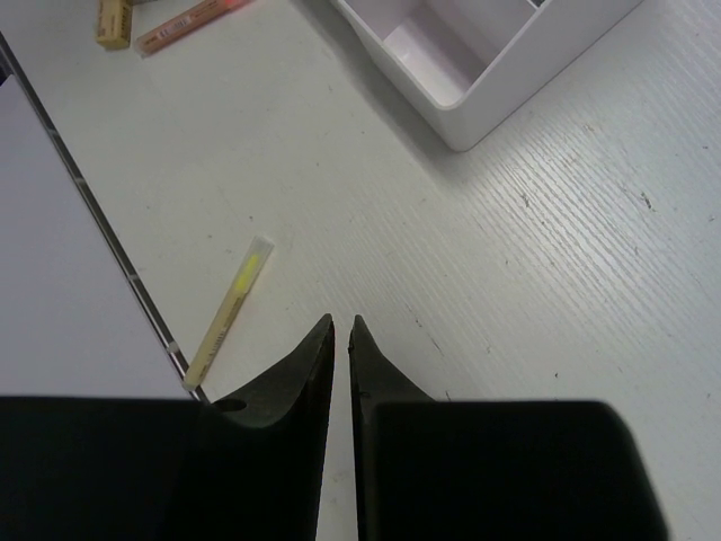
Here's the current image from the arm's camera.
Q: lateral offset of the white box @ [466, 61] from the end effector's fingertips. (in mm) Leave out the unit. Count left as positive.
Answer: -68
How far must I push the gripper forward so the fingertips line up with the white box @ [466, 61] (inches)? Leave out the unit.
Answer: 7.2
